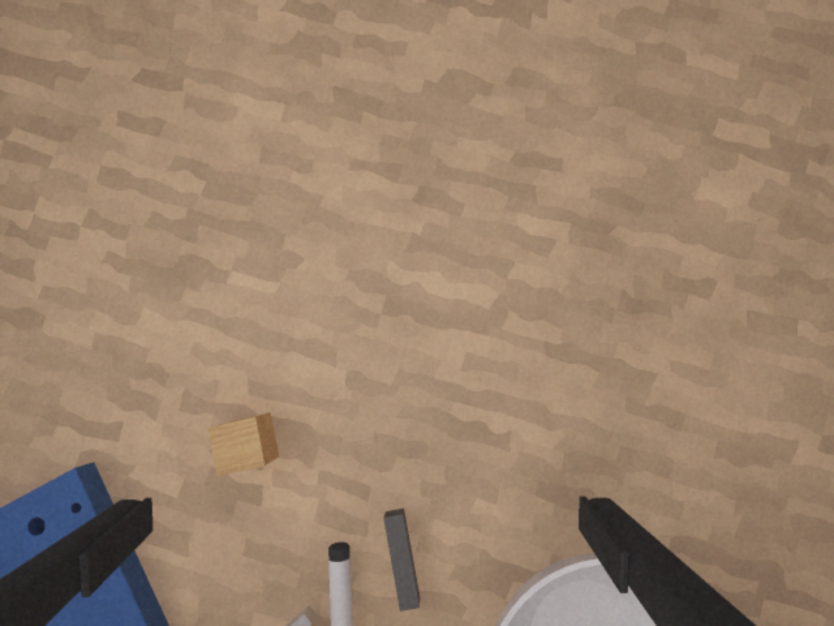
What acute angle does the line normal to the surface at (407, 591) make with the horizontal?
roughly 90 degrees
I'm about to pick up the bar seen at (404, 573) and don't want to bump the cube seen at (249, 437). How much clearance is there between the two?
roughly 0.084 meters
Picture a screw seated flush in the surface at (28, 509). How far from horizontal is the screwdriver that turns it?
roughly 90 degrees
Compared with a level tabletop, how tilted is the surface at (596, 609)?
roughly 0 degrees
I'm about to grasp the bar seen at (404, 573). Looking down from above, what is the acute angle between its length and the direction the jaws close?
roughly 79 degrees
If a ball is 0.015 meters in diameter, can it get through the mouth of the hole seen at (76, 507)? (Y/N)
N
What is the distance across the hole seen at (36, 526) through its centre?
roughly 0.012 meters
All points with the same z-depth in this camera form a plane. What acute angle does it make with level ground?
roughly 6 degrees
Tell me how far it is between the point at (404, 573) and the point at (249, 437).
roughly 0.135 meters
